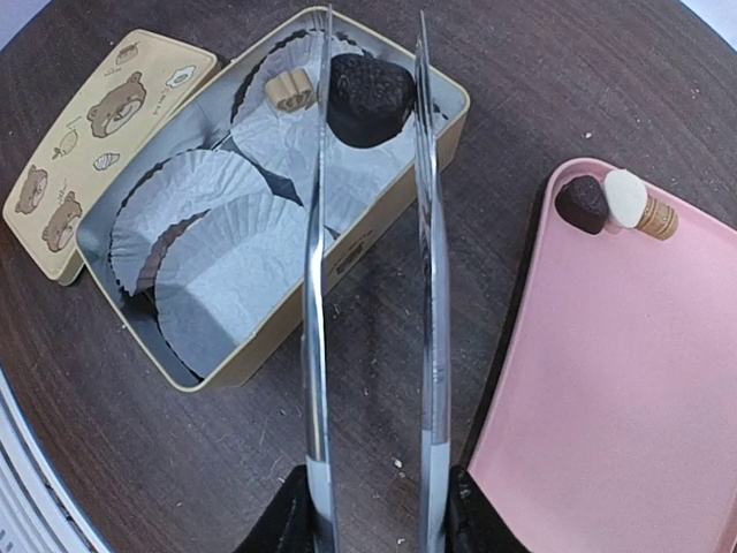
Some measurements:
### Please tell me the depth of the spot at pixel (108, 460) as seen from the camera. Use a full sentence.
The spot at pixel (108, 460) has a depth from the camera of 0.182 meters.

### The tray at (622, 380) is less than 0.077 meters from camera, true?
Nope

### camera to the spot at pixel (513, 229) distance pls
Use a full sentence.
The spot at pixel (513, 229) is at a depth of 0.206 meters.

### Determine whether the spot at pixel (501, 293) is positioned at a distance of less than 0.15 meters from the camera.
Nope

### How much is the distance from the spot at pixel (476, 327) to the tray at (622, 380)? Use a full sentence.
The Euclidean distance from the spot at pixel (476, 327) to the tray at (622, 380) measures 0.093 meters.

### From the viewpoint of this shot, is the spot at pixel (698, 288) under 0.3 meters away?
Yep

